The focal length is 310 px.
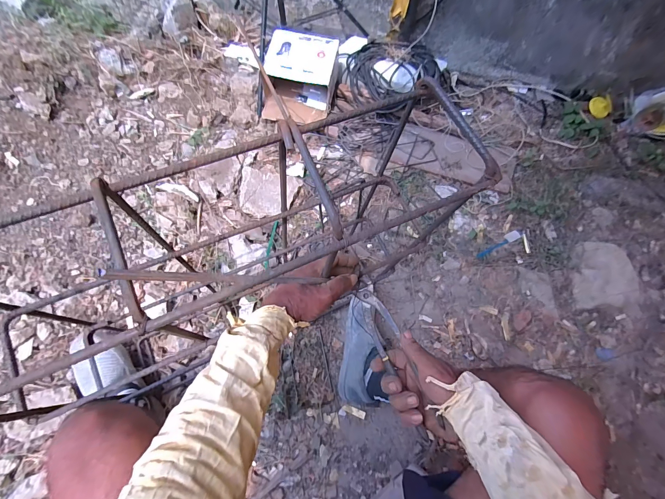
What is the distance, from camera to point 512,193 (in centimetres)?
97.9

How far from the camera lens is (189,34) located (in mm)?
1161

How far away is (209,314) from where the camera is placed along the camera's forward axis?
81.7cm

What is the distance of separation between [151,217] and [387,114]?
0.842 metres

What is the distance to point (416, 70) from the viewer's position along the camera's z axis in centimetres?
109.7

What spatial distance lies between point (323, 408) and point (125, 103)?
3.718 feet

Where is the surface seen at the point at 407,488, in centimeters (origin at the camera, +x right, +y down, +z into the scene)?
(11.1, 35.3, 46.5)

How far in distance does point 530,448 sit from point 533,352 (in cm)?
55.9

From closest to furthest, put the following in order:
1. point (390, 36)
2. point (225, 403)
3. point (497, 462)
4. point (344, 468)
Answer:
1. point (225, 403)
2. point (497, 462)
3. point (344, 468)
4. point (390, 36)

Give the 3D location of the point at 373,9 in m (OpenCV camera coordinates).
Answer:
(0.150, -0.885, 1.160)

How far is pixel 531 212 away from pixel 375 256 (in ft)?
1.629

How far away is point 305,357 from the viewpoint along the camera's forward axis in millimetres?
788

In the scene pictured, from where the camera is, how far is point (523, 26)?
1.067 m

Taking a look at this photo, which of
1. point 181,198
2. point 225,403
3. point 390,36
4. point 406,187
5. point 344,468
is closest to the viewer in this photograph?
point 225,403

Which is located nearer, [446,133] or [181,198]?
[181,198]

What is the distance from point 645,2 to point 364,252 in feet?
3.646

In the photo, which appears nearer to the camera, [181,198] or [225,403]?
[225,403]

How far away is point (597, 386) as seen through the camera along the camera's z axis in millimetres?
754

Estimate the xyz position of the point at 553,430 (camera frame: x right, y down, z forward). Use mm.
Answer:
(253, 208, 360)

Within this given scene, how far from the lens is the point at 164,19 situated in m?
1.180

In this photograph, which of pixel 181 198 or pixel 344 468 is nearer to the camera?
pixel 344 468

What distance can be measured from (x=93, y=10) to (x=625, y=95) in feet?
6.373

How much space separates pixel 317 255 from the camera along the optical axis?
29.3 cm
